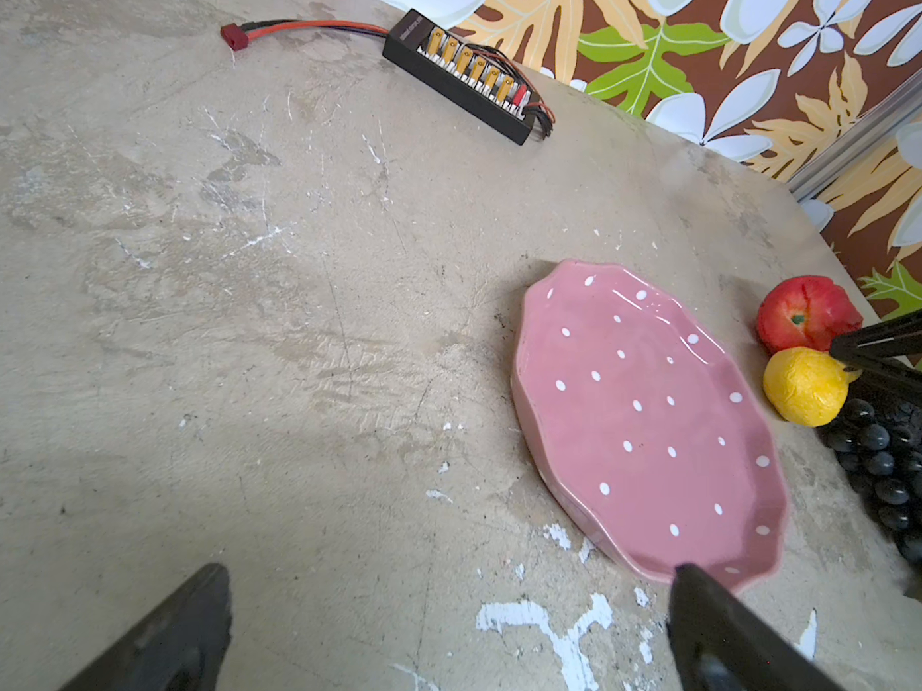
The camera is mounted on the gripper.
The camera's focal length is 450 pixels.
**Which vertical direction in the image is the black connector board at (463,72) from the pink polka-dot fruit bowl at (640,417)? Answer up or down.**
up

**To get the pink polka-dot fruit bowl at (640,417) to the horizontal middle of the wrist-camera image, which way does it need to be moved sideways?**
left

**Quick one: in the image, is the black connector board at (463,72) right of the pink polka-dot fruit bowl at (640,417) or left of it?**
left

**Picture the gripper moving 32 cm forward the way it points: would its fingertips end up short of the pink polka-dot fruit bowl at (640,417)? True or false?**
false

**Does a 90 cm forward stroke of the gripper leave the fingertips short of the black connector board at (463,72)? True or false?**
false

